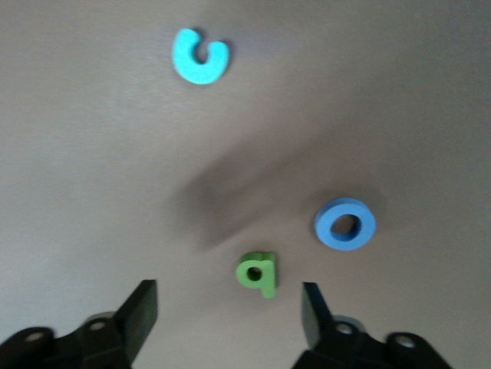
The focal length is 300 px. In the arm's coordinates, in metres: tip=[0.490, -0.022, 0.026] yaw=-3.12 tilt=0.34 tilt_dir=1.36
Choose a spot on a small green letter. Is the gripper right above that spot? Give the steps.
Small green letter: at (256, 269)
Spot straight below the gripper: (235, 265)
Error right in the image ≈ 0.014 m
Error up in the image ≈ -0.006 m
Image right, in the arm's axes = (cos(yaw), sin(yaw)) = (cos(-3.12), sin(-3.12)) = (-1.000, -0.022)
Image up, in the arm's axes = (-sin(yaw), cos(yaw)) = (0.022, -1.000)
Move = error right * image right + error up * image up = 0.014 * (-1.000, -0.022) + (-0.006) * (0.022, -1.000) = (-0.014, 0.006) m
New position = tip + move = (0.490, -0.022) + (-0.014, 0.006) = (0.476, -0.016) m
Distance to move = sqrt((-0.014)^2 + 0.006^2) = 0.015 m
Lined up (within 0.02 m)? 0.015 < 0.02, so yes
